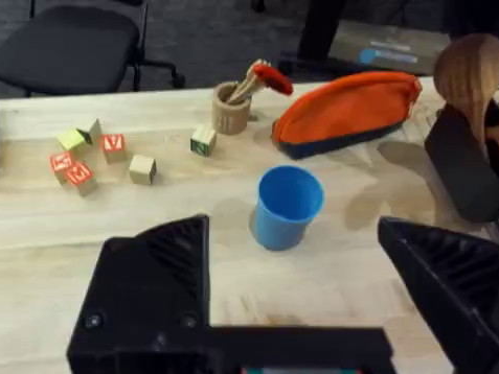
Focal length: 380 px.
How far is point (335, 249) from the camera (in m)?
0.512
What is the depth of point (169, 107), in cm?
63.6
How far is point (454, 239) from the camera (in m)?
0.152
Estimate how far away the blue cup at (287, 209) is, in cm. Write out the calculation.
Real size ≈ 11.1 cm
Endpoints: (280, 250), (296, 167)
Size in the image = sqrt((296 - 280)^2 + (250 - 167)^2) = 85 px
Depth = focal length * real size / size in the image = 380 * 11.1 / 85 = 49.6 cm
